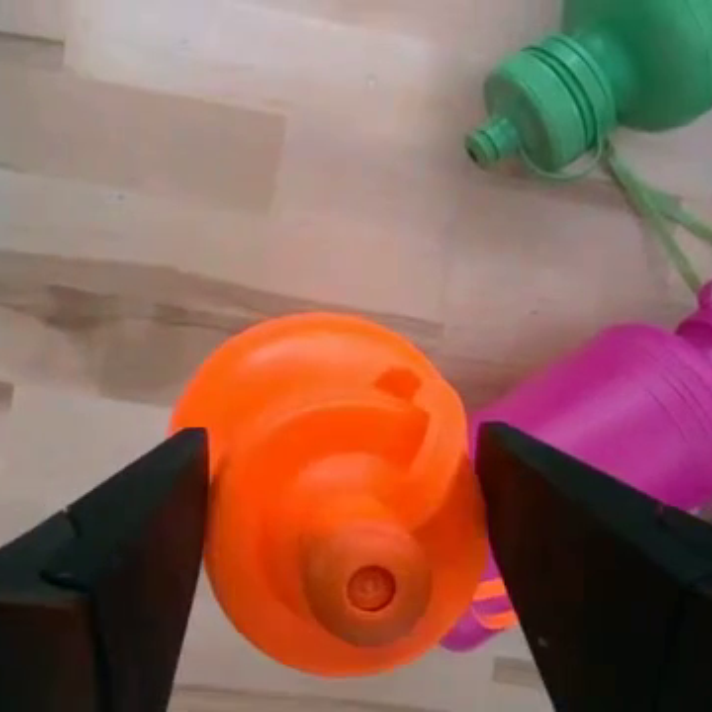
Is the width of the orange bottle at pixel (345, 531) over 2 centimetres? Write 1 for yes and 0 for no.
=> 1
The orange bottle at pixel (345, 531) is the destination. Which way should the green bottle at pixel (647, 60) be pushed: left or right?
=> left
Up or down: where is the orange bottle at pixel (345, 531) in the image relative to the green bottle at pixel (647, 60)?
=> down
The green bottle at pixel (647, 60) doesn't move, so does the orange bottle at pixel (345, 531) have to travel farther from the camera or closer to the camera to get to it?
=> farther
